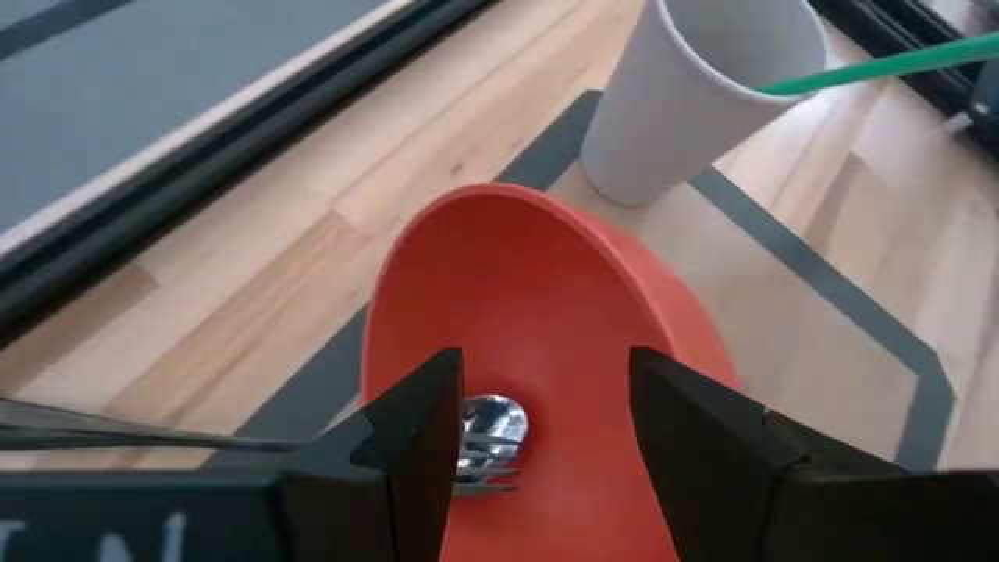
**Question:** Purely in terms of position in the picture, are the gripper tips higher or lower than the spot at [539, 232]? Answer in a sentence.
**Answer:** The gripper tips are lower in the picture.

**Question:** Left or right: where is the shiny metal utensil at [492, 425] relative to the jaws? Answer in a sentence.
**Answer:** Horizontally, the shiny metal utensil at [492, 425] is offset from the gripper to the left.

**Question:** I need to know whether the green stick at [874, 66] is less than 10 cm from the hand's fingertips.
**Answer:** No

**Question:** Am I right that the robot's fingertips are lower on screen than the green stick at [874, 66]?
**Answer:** Yes.

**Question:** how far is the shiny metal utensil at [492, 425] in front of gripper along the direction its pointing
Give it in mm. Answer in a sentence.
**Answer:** Looking down the gripper's axis, the fingertips are behind the shiny metal utensil at [492, 425] by 69 mm.

